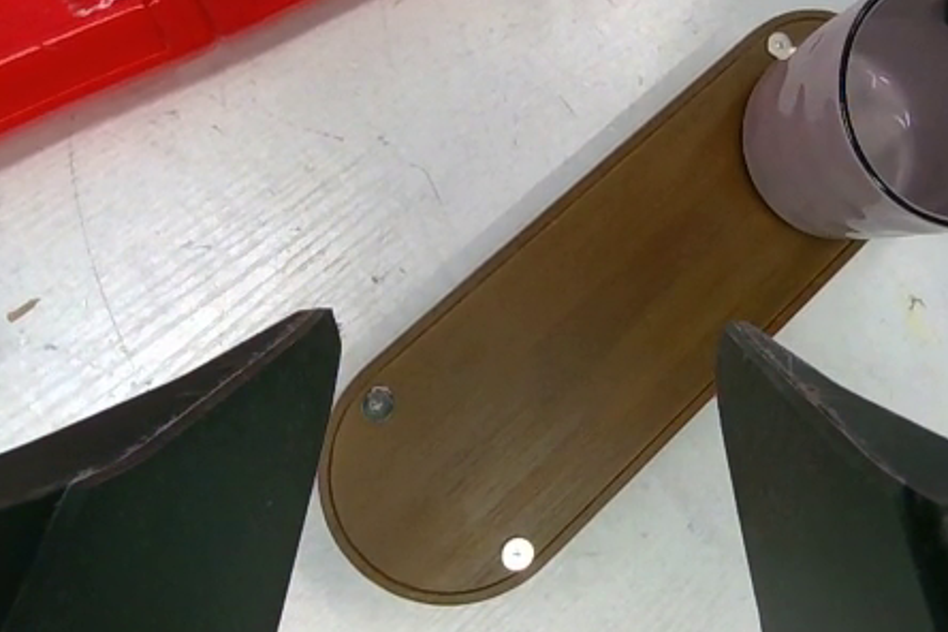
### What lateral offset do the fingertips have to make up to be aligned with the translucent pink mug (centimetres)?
right: 14.8 cm

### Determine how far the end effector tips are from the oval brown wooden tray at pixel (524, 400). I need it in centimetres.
approx. 17.4 cm

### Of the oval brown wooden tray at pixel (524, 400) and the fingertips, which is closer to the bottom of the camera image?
the oval brown wooden tray at pixel (524, 400)

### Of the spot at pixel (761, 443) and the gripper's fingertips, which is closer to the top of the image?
the gripper's fingertips

